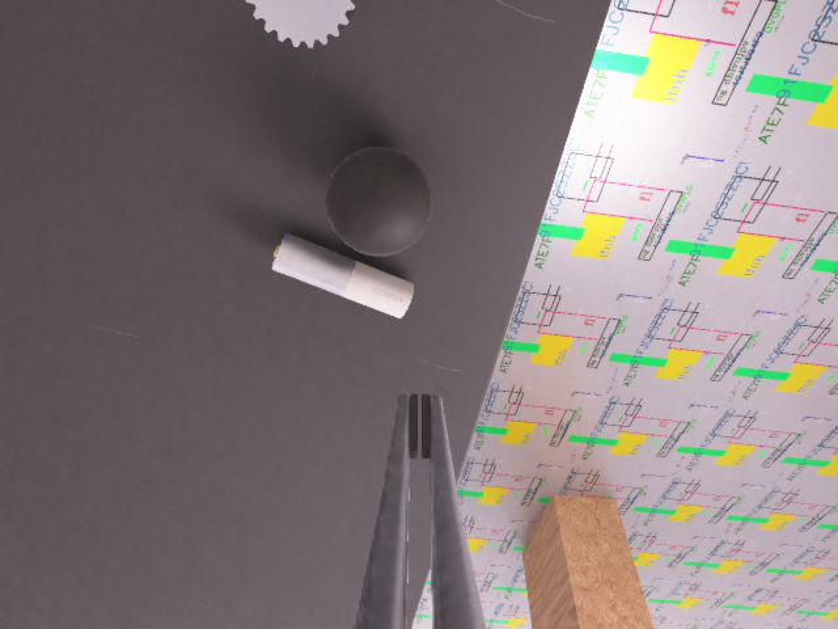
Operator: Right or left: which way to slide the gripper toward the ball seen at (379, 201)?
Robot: With the gripper as reference, the ball seen at (379, 201) sits to the left.
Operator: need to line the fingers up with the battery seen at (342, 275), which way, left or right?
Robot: Aligning the TCP with the battery seen at (342, 275) requires a shift to the left.
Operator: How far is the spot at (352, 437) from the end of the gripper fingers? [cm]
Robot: The Euclidean distance from the gripper fingertips to the spot at (352, 437) is 20.7 cm.
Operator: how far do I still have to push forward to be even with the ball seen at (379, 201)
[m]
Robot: Along the tool axis, the ball seen at (379, 201) sits beyond the tool tip by 0.074 m.
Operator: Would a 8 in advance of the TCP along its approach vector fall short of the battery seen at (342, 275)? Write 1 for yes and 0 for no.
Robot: 0
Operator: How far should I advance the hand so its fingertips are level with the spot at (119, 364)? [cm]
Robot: Only counting the approach direction, the spot at (119, 364) is forward of the fingertip plane by 11.7 cm.
